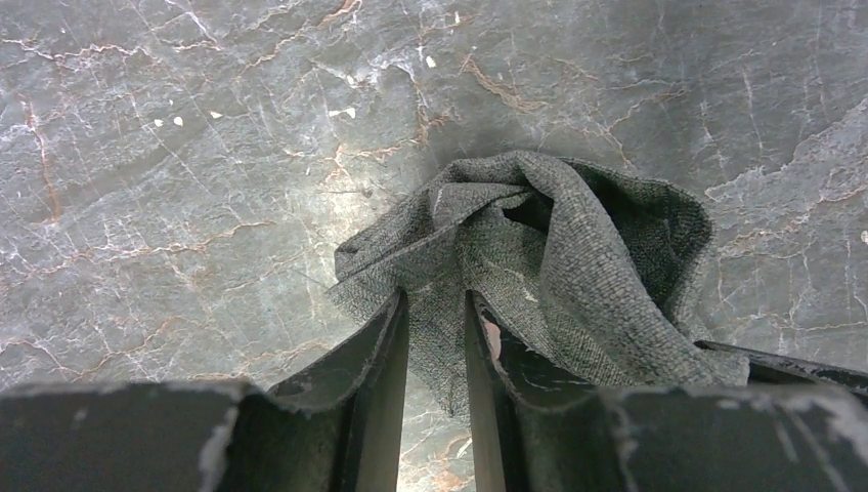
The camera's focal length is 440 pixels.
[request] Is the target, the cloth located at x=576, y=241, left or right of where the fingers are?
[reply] right
